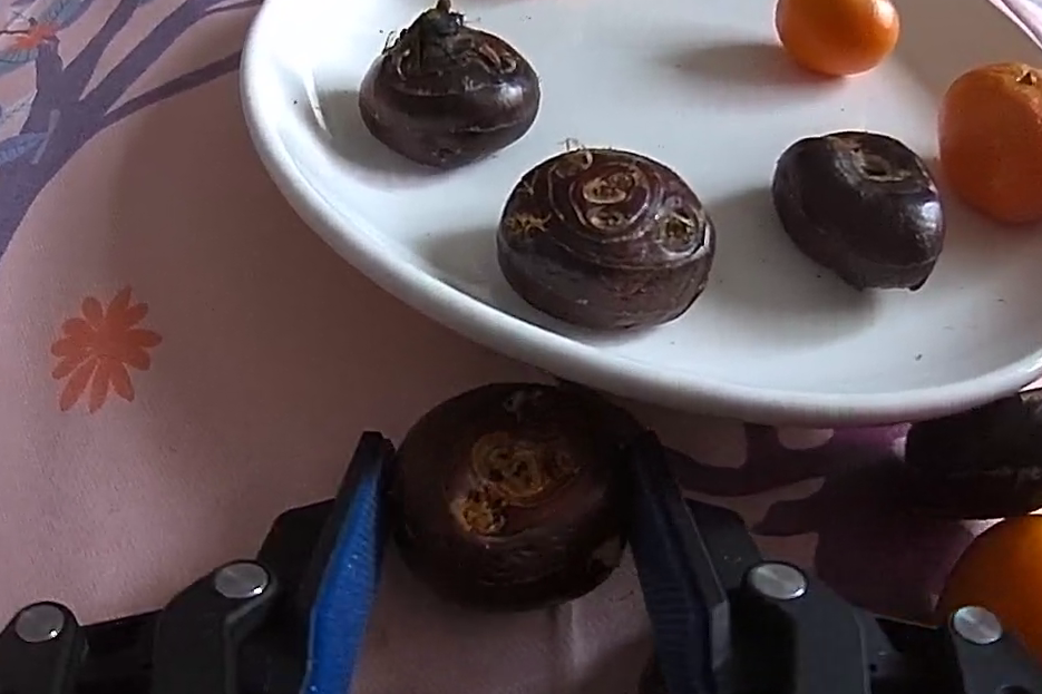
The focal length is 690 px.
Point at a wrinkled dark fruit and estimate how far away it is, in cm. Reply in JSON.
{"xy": [609, 242], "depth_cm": 12.2}
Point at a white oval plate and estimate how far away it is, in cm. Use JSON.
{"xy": [658, 56], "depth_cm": 20.5}
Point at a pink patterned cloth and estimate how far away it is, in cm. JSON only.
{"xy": [13, 338], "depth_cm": 14.5}
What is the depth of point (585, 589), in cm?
10.3
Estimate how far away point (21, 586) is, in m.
0.107
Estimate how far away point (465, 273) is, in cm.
14.1
